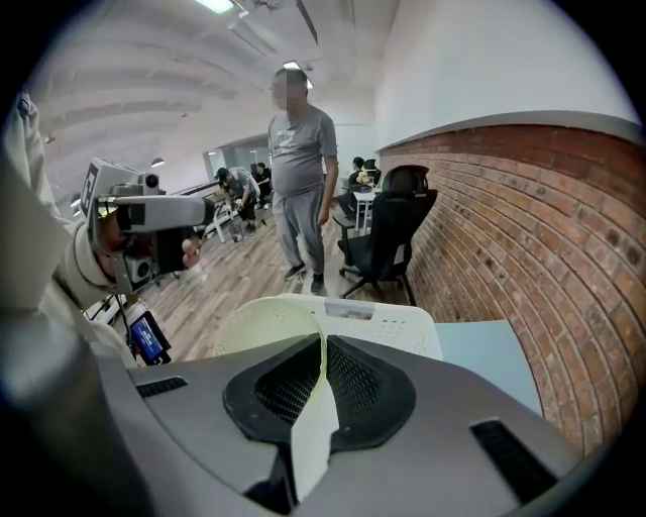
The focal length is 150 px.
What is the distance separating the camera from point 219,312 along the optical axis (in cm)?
129.6

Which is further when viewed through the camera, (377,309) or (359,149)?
(359,149)

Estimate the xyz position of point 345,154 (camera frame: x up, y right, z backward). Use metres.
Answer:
(2.706, 0.541, -3.405)

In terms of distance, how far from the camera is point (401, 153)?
66.72 inches

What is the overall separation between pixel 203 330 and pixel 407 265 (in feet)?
6.14

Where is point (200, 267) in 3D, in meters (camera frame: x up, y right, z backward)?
(-0.089, -1.849, -1.903)

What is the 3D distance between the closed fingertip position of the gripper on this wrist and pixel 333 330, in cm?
17.8

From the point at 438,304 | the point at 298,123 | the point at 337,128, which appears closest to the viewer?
the point at 298,123

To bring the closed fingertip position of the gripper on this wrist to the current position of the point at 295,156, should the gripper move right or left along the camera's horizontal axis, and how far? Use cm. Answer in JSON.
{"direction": "left", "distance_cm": 16.7}

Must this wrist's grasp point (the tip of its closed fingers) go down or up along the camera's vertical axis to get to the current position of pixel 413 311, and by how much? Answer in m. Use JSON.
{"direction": "down", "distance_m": 0.025}

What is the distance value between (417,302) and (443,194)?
2.944ft

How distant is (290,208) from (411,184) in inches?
32.53

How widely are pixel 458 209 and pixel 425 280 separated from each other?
610 mm

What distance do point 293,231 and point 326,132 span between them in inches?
31.55

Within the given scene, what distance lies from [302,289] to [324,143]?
1.28m

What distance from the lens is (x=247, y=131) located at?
10.756 ft

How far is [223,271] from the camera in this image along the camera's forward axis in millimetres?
1817

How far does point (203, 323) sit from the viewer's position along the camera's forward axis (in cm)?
117.6

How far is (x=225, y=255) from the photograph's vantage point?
2.11 m

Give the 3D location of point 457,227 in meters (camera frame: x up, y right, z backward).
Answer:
(0.196, 0.782, -0.716)

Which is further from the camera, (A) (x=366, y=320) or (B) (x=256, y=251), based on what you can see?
(B) (x=256, y=251)

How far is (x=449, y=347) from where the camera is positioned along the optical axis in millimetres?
320

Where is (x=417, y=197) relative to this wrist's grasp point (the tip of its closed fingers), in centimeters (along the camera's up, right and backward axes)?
(39.8, 50.9, -60.8)

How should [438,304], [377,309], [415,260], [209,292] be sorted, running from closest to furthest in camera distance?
[377,309], [438,304], [415,260], [209,292]

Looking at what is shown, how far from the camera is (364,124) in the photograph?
2886 millimetres

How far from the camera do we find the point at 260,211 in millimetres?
3794

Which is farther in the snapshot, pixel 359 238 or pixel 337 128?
pixel 337 128
